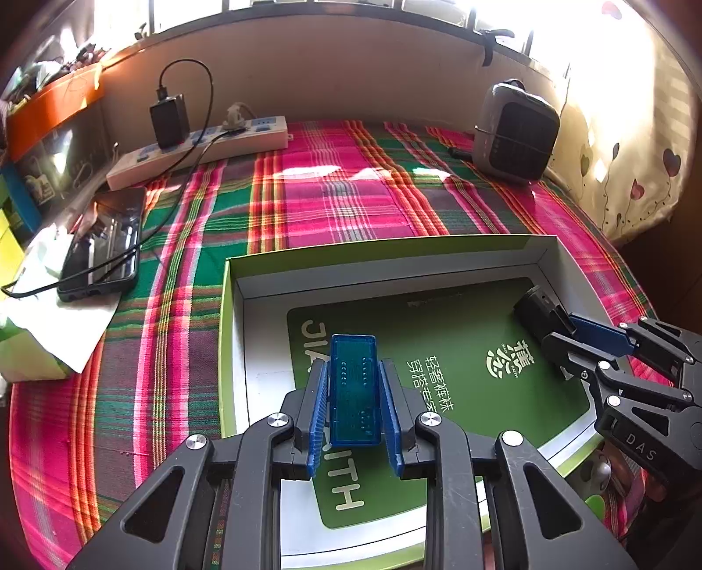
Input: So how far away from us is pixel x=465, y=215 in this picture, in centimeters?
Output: 23
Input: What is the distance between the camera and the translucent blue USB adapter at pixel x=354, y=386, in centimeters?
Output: 11
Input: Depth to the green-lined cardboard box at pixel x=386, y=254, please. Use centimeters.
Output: 15
